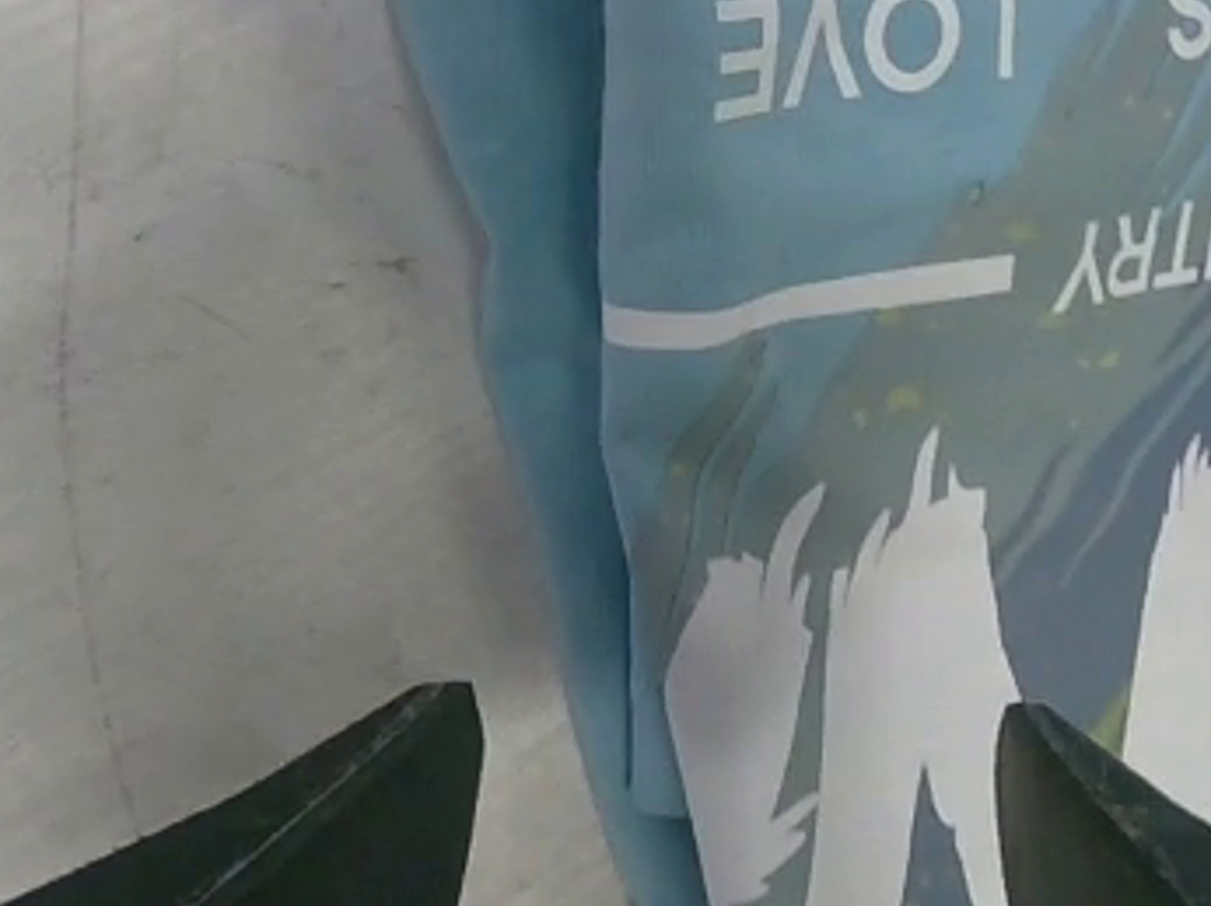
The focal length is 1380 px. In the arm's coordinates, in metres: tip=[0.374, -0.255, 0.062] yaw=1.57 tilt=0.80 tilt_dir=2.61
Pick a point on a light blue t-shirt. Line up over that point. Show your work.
Light blue t-shirt: at (1170, 201)
Going straight down, the gripper lands at: (624, 654)
Gap right in the image ≈ 0.077 m
Gap up in the image ≈ 0.059 m
Image right, in the arm's axes = (cos(yaw), sin(yaw)) = (cos(1.57), sin(1.57)) = (0.001, 1.000)
Image up, in the arm's axes = (-sin(yaw), cos(yaw)) = (-1.000, 0.001)
Move = gap right · image right + gap up · image up = 0.077 · (0.001, 1.000) + 0.059 · (-1.000, 0.001) = (-0.059, 0.077) m
Goal = tip + move = (0.374, -0.255) + (-0.059, 0.077) = (0.315, -0.178) m
Distance to move = √((-0.059)² + 0.077²) = 0.097 m
Lined up to begin with (within 0.02 m)? 0.097 ≥ 0.02, so no
